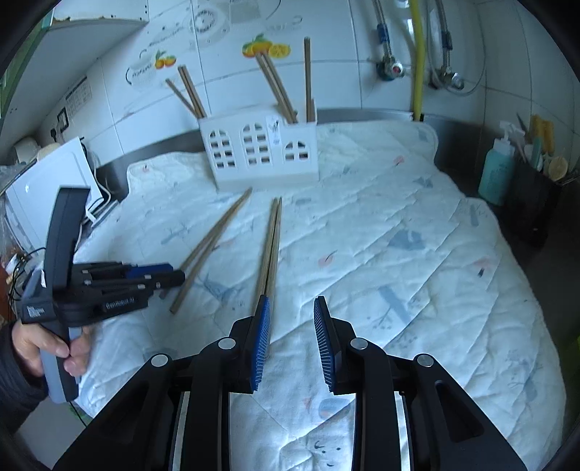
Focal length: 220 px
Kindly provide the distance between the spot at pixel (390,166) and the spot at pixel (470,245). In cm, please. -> Around 25.0 cm
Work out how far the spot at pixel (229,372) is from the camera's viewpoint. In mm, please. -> Around 68 mm
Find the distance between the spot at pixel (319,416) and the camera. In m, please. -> Around 0.115 m
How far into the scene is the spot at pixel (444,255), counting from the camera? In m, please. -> Around 0.201 m
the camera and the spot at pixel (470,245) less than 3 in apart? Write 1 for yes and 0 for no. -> 0
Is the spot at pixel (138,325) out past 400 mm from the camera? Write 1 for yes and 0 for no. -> 0
